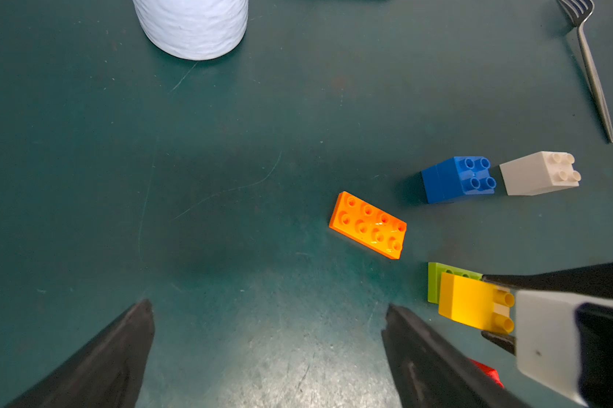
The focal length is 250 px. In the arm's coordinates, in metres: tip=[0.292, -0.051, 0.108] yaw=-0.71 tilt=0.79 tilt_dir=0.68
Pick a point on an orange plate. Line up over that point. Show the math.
Orange plate: at (368, 226)
Where the gripper would land: (246, 293)
Offset right in the image: about 0.099 m
Offset up in the image: about 0.049 m
Image right, in the arm's axes = (cos(yaw), sin(yaw)) = (cos(-0.71), sin(-0.71)) = (0.758, -0.652)
Image up, in the arm's axes = (-sin(yaw), cos(yaw)) = (0.652, 0.758)
Move = offset right * image right + offset up * image up = 0.099 * (0.758, -0.652) + 0.049 * (0.652, 0.758) = (0.107, -0.027) m
Goal = tip + move = (0.292, -0.051) + (0.107, -0.027) = (0.399, -0.078) m
Distance to move = sqrt(0.107^2 + (-0.027)^2) = 0.110 m
Lined up before the move (within 0.02 m)? 0.110 >= 0.02, so no
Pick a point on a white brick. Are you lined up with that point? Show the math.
White brick: at (537, 172)
Where the gripper would land: (246, 293)
Offset right in the image: about 0.270 m
Offset up in the image: about 0.097 m
Image right, in the arm's axes = (cos(yaw), sin(yaw)) = (cos(-0.71), sin(-0.71)) = (0.758, -0.652)
Image up, in the arm's axes = (-sin(yaw), cos(yaw)) = (0.652, 0.758)
Move = offset right * image right + offset up * image up = 0.270 * (0.758, -0.652) + 0.097 * (0.652, 0.758) = (0.268, -0.103) m
Goal = tip + move = (0.292, -0.051) + (0.268, -0.103) = (0.560, -0.154) m
Distance to move = sqrt(0.268^2 + (-0.103)^2) = 0.287 m
Lined up (within 0.02 m)? 0.287 >= 0.02, so no
